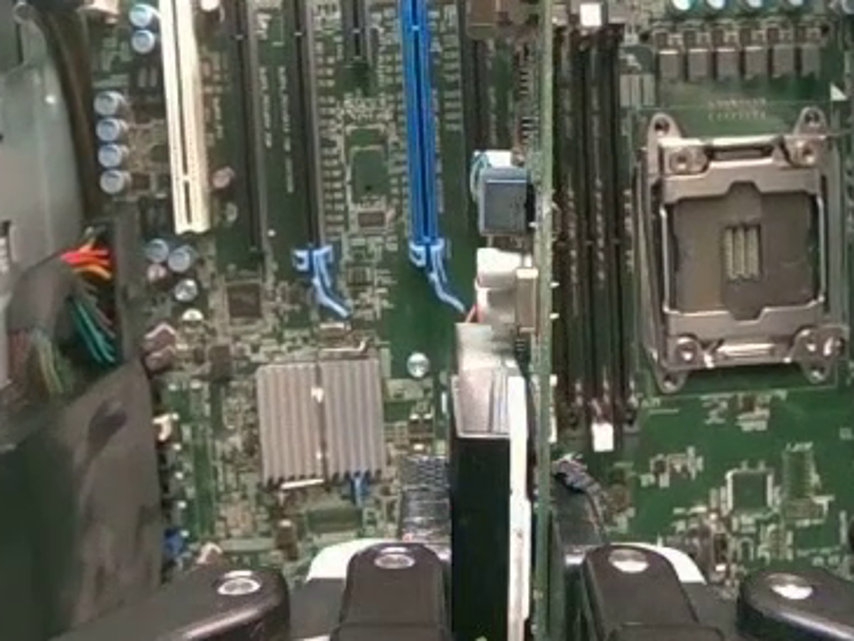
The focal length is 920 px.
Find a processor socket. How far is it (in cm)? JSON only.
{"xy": [731, 237], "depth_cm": 33.8}
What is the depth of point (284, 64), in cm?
32.8
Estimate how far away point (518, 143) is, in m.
0.331
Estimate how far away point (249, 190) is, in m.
0.327
